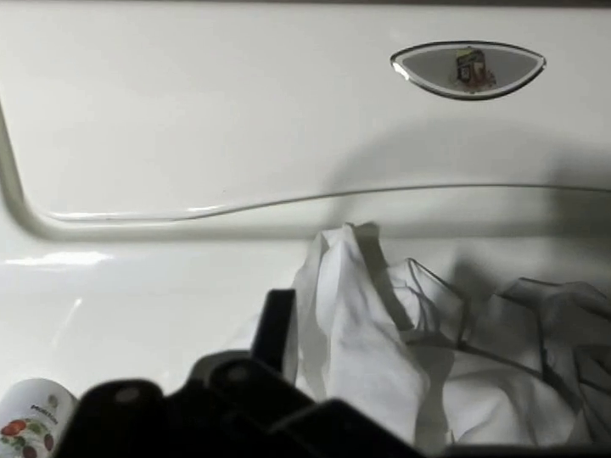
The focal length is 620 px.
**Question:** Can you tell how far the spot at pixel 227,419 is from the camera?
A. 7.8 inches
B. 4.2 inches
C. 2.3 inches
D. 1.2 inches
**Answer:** B. 4.2 inches

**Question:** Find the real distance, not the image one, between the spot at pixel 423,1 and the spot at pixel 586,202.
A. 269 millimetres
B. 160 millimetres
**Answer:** B. 160 millimetres

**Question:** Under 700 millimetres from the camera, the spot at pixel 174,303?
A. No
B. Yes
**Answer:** B. Yes

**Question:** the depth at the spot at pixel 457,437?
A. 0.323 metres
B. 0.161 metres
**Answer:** A. 0.323 metres

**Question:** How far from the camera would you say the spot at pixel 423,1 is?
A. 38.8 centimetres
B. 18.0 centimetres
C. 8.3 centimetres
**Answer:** A. 38.8 centimetres

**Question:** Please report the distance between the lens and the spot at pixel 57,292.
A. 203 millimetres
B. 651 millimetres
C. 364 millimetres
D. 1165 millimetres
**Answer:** C. 364 millimetres

